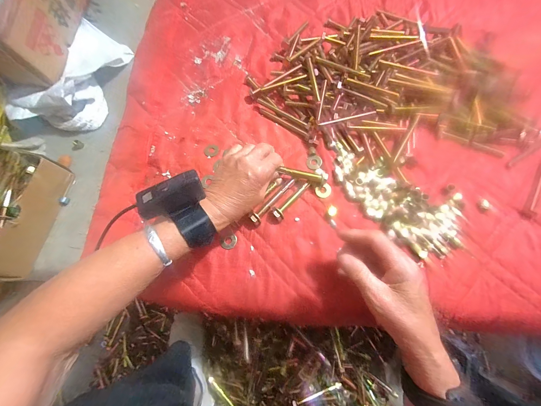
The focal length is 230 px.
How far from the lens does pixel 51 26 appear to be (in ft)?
1.32

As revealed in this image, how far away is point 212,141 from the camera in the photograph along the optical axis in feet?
1.30

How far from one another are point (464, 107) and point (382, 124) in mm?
134

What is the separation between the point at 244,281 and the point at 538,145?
501mm

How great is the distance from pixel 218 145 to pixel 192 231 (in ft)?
0.60

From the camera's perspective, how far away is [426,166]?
36.8 centimetres

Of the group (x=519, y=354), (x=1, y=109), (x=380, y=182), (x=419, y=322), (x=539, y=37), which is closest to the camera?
(x=419, y=322)

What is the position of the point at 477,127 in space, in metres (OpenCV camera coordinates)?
(0.338, -0.123, 0.380)

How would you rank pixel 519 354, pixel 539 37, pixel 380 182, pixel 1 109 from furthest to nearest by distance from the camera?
pixel 519 354, pixel 539 37, pixel 1 109, pixel 380 182

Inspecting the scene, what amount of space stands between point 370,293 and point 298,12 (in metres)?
0.57

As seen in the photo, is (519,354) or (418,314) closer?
(418,314)

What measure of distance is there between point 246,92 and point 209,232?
28.3 centimetres

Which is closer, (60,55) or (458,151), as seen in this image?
(458,151)

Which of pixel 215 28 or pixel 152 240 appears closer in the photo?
pixel 152 240

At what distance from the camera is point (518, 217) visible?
1.089ft

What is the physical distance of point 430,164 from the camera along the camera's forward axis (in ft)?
1.21

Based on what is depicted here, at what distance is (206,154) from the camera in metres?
0.39

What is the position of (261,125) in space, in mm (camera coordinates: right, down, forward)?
(-15, -136, 408)

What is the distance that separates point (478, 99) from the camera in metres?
0.39

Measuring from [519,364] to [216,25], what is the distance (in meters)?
1.08

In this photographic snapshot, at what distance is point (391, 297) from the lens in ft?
0.75

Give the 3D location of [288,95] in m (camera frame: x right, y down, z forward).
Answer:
(0.031, -0.189, 0.406)

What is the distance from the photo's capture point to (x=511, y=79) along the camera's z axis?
0.39 m
